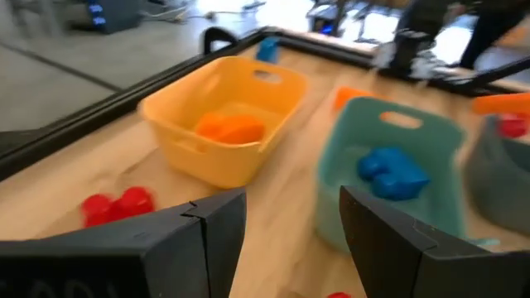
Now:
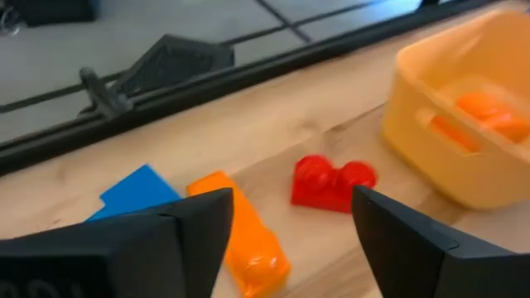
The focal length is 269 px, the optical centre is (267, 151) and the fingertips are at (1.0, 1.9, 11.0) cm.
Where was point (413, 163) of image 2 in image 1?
[188, 174]
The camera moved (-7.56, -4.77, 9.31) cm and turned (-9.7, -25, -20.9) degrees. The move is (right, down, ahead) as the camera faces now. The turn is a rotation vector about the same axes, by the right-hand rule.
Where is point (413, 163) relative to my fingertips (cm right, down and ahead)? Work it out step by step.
In image 1: (188, 174)
Lens distortion: small
With the camera's turn undone = (188, 174) rotated by (9.7, 25, 20.9) degrees = (311, 121)
Disparity in x = 311 − 413 = -102 px
Pixels from centre = 311 − 267 = 44 px
Depth = (focal length × move right − pixels from centre × move ahead) ÷ disparity = (269 × (-7.56) − 44 × 9.31) ÷ (-102) = (-2033.64 − 409.64) ÷ (-102) = -2443.28 ÷ (-102) = 24.0 cm
Right of the camera = (x − centre x) × depth ÷ focal length = (413 − 267) × 24.0 ÷ 269 = 13.0 cm
Down from the camera = (y − centre y) × depth ÷ focal length = (163 − 151) × 24.0 ÷ 269 = 1.1 cm
From the fingertips = (right, down, depth) − fingertips = (13.0, 1.1, 24.0) − (1.0, 1.9, 11.0) = (12.0, -0.8, 13.0) cm
Between the fingers? no
